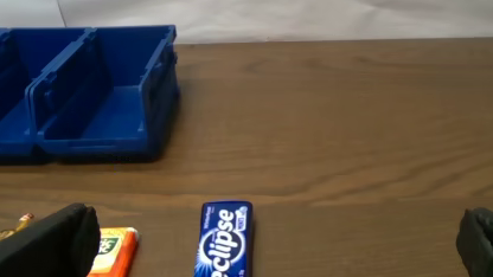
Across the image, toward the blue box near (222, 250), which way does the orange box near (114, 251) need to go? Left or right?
Right
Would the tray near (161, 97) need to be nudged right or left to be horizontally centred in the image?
Right
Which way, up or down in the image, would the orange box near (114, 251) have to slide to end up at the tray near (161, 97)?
Up
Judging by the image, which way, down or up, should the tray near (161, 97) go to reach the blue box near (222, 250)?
Down
